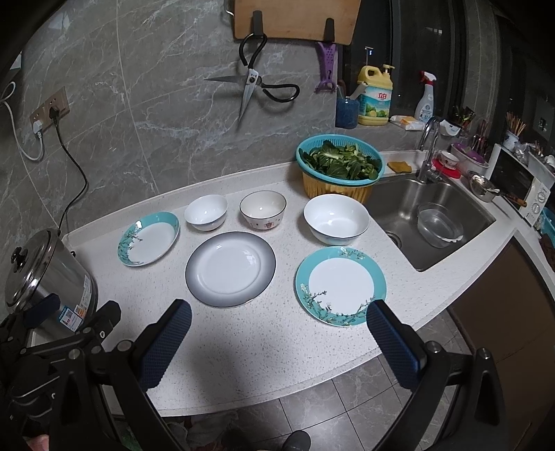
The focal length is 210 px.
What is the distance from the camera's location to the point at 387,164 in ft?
2.609

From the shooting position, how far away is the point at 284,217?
1.925 ft

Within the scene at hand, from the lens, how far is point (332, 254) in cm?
47.6

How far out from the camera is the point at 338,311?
383 mm

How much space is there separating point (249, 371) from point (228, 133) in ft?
1.926

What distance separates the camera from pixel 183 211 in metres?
0.626

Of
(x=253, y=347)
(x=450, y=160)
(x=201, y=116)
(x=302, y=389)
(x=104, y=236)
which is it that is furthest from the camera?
(x=450, y=160)

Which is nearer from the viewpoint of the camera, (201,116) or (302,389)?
(302,389)

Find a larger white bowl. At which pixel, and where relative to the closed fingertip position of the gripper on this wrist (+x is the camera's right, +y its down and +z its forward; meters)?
(335, 218), offset (0.157, -0.097, 0.442)

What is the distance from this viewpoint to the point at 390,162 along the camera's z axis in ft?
2.634

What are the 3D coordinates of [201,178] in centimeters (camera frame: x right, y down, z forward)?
(-24.0, -19.1, 61.5)

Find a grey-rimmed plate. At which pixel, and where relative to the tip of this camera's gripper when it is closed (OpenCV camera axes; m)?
(230, 269), offset (-0.109, 0.029, 0.336)

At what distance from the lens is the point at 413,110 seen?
2.468ft

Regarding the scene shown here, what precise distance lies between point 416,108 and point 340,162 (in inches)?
28.94

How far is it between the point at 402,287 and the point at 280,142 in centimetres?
53.7

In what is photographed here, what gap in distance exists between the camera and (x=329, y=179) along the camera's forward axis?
511 millimetres

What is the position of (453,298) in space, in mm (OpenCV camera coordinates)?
(423, 141, 373)

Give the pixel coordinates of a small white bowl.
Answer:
(205, 212)

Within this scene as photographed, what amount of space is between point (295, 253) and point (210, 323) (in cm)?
24.4

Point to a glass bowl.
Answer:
(439, 226)

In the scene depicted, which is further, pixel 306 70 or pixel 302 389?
pixel 306 70
